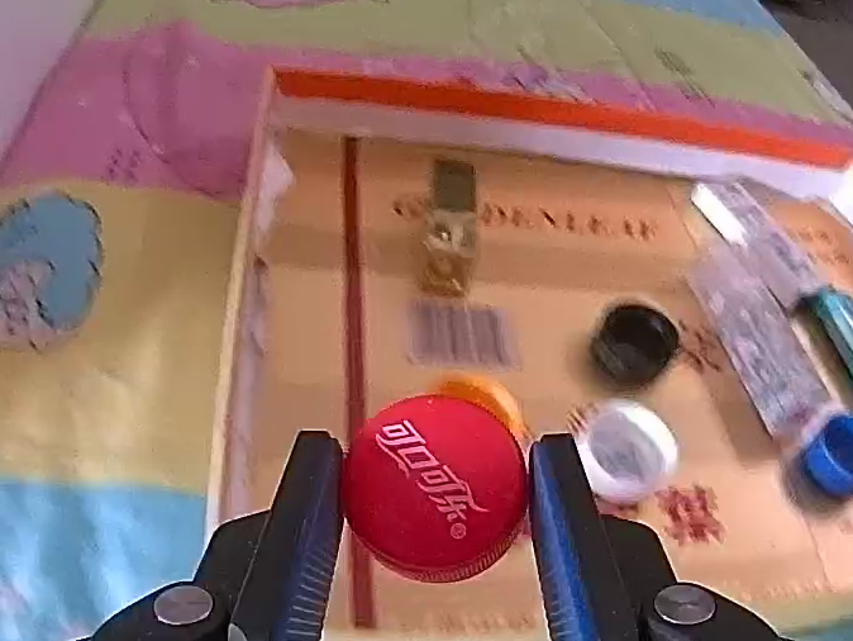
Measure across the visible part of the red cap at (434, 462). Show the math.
Actual span: about 3.0 cm
Edges: (434, 395), (434, 580)
Apparent span = 580 - 395 = 185 px
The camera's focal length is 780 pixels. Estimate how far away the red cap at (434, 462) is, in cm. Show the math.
Depth = focal length * actual span / apparent span = 780 * 3.0 / 185 = 12.6 cm
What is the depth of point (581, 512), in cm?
9.9
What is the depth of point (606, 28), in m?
0.490
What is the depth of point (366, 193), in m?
0.308
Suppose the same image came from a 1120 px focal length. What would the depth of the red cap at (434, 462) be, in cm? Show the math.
Depth = focal length * actual span / apparent span = 1120 * 3.0 / 185 = 18.2 cm
